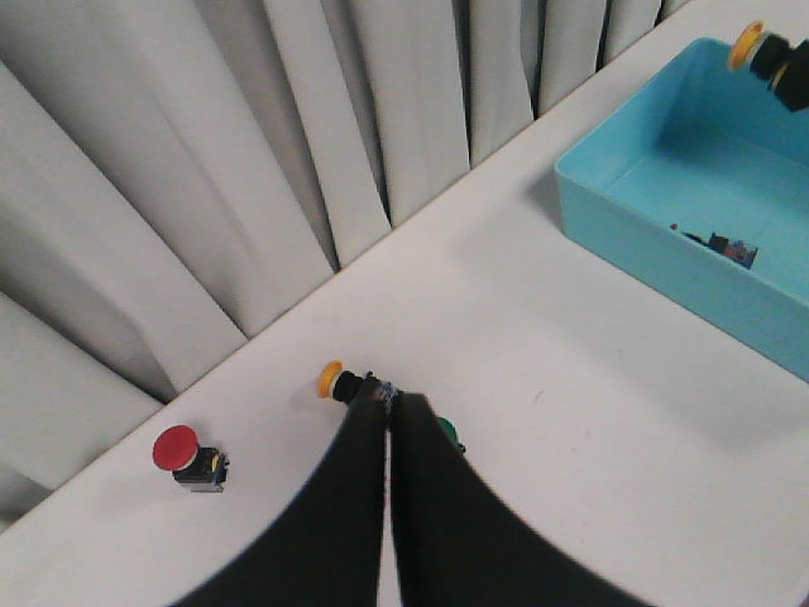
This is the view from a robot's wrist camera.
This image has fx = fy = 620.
**Question:** Starting from the middle of the photo, should the arm slide left or right to touch the red button near (175, 445)?
**Answer:** Left

**Question:** To set a cup down as far from the red button near (175, 445) as possible, which side of the image should it go on, left or right?
**Answer:** Right

